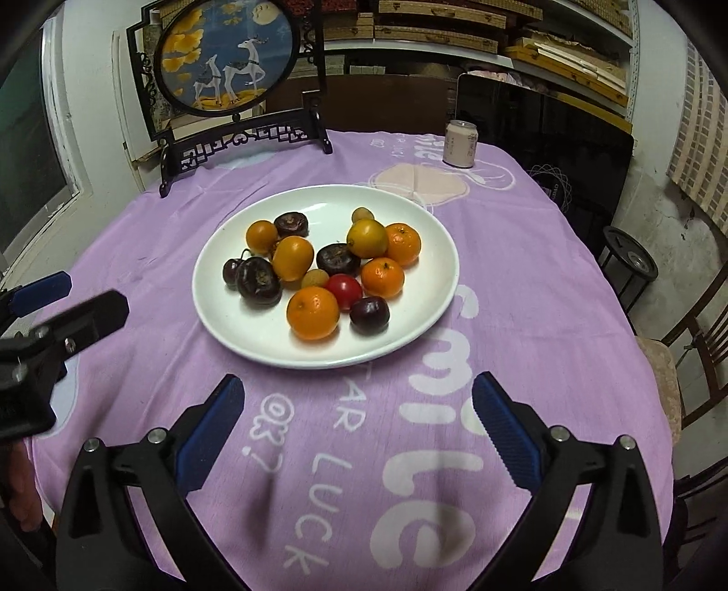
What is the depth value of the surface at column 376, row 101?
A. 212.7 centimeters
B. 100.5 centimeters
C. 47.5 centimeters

B

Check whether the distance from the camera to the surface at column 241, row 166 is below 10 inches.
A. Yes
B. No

B

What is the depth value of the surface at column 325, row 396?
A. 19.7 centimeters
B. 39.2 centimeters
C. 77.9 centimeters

A

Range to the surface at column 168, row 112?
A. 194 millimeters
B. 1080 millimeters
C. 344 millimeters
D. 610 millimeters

B

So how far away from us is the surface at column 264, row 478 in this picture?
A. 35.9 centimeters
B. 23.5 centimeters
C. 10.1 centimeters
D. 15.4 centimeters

D

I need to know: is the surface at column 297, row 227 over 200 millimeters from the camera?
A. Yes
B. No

A

